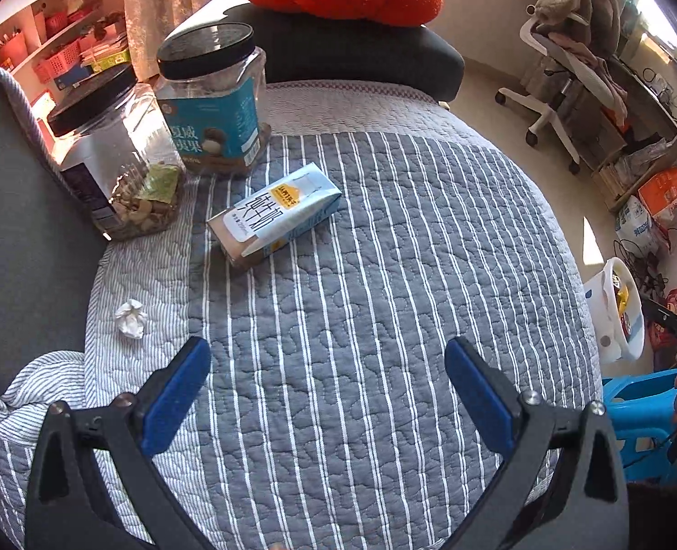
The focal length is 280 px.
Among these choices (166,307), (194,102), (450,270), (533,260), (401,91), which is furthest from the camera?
(401,91)

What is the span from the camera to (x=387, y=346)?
0.243 metres

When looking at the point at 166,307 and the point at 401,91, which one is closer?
the point at 166,307

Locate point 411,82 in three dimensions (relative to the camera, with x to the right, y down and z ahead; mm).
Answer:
(138, -348, 409)

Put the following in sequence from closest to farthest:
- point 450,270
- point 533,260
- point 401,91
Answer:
point 450,270 < point 533,260 < point 401,91

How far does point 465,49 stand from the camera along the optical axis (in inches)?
42.49

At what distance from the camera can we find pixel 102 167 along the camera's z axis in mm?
162

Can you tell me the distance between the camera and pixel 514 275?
0.294 metres

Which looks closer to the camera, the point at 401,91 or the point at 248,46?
the point at 248,46

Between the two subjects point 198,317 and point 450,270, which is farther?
point 450,270

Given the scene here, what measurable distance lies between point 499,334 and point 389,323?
0.130m

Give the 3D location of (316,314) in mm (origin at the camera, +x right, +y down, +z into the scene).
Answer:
(-20, 35, 245)

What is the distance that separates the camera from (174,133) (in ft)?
0.727

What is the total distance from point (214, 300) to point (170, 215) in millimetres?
104

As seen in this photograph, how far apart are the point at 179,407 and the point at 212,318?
160mm

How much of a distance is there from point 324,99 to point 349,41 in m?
0.122

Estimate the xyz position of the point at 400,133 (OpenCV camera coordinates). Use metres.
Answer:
(0.088, -0.196, 0.347)

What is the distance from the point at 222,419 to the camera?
0.195 metres

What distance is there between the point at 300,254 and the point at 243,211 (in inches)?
2.69

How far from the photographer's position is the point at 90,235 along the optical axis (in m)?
0.196

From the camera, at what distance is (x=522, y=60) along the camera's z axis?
3.448 ft

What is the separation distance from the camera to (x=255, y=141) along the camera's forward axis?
0.265m

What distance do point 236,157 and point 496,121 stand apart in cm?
122.2
